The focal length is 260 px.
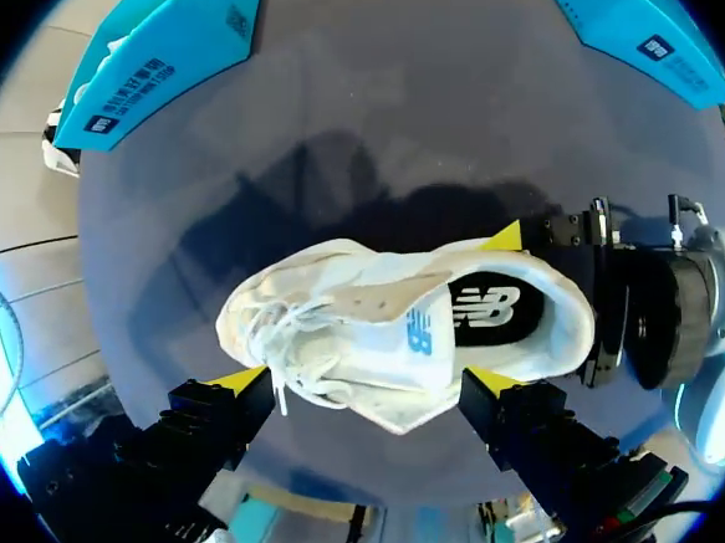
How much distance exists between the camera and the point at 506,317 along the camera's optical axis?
0.170 m

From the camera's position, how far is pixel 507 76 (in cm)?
17.2

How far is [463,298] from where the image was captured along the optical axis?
0.178m

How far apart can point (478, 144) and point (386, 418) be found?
219 mm

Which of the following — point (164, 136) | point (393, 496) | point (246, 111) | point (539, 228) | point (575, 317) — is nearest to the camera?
point (575, 317)

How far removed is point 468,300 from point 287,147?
0.207 meters

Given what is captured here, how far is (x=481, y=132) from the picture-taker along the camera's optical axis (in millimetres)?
191

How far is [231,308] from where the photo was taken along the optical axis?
0.196 metres

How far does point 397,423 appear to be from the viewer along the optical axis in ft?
0.394

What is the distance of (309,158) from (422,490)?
1.435ft

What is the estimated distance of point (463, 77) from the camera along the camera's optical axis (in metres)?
0.182

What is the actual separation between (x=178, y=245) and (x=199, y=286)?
0.199 feet

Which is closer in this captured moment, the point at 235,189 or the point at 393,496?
the point at 235,189

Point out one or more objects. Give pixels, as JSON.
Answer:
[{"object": "laces", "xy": [277, 341]}]

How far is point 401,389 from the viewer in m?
0.138

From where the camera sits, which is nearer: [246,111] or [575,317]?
[575,317]

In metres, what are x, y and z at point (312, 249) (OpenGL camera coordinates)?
(-0.043, 0.019, -0.224)

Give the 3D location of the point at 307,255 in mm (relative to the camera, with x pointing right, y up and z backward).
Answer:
(-46, 13, -216)
